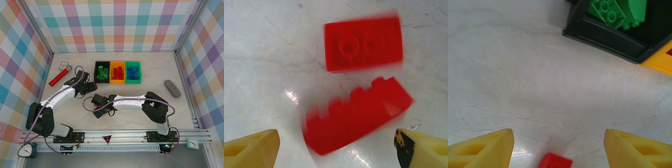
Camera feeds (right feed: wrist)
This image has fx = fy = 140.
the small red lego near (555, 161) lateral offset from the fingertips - left by 0.2 inches
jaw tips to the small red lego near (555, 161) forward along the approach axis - 1.8 inches
